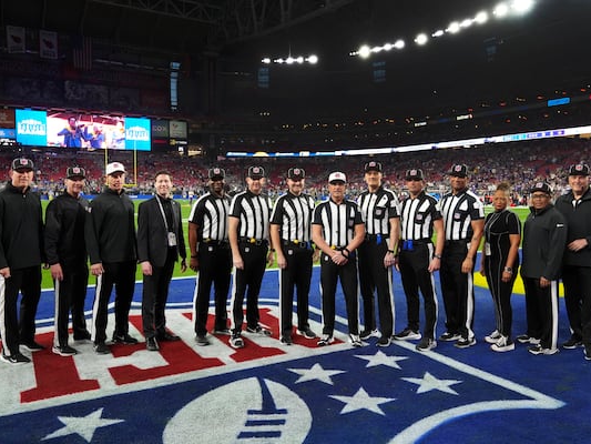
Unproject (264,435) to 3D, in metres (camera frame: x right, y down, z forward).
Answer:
(-0.21, 1.43, 3.13)

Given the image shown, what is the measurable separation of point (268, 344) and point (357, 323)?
40.1 inches

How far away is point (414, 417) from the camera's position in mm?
3349

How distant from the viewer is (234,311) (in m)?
5.23

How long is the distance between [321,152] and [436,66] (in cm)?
1993

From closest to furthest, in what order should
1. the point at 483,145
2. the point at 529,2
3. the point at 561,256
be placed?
the point at 561,256 < the point at 529,2 < the point at 483,145

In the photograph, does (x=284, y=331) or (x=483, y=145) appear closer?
(x=284, y=331)

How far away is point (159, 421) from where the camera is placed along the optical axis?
11.0 ft

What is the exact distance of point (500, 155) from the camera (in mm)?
48907

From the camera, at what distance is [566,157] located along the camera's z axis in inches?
1697

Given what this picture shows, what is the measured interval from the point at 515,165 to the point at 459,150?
9.46 metres

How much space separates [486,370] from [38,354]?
4.49 m

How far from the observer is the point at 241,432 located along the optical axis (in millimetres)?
3184

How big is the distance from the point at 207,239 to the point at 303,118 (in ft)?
188

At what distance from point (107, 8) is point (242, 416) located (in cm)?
4457

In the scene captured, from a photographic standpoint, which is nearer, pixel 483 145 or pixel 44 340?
pixel 44 340

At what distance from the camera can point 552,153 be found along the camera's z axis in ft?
146

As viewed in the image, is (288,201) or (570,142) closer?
(288,201)

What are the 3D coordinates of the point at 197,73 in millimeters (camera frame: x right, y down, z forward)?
(-11050, -16805, 53200)

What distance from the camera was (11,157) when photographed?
49807 mm

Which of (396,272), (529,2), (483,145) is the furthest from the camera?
(483,145)

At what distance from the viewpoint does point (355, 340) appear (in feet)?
16.9

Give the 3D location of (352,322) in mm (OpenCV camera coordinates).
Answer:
(635, 1123, 5189)
